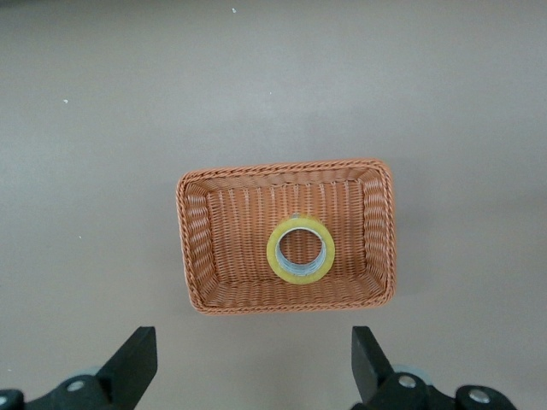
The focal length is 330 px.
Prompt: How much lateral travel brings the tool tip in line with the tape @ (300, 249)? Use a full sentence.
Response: To line the gripper up with the tape @ (300, 249), it needs to move 0.053 meters to the right.

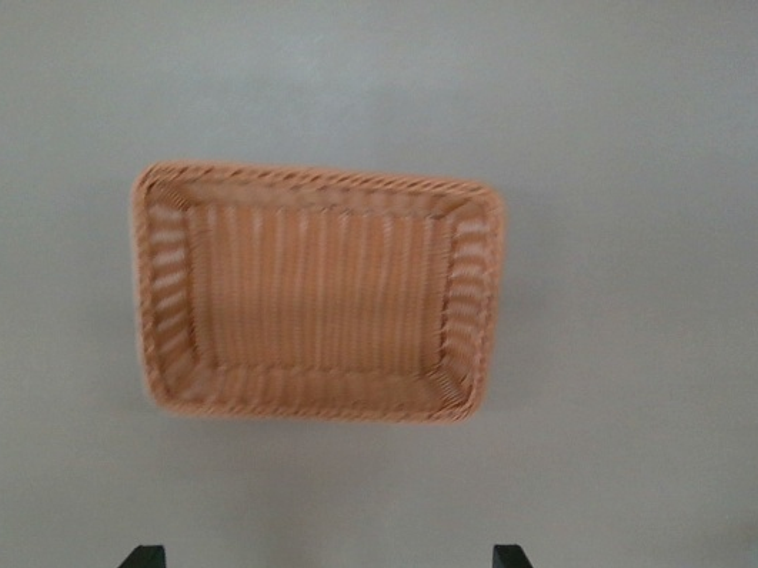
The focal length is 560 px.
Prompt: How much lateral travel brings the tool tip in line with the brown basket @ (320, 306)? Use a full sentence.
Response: To line the gripper up with the brown basket @ (320, 306), it needs to move 0.038 meters to the left.

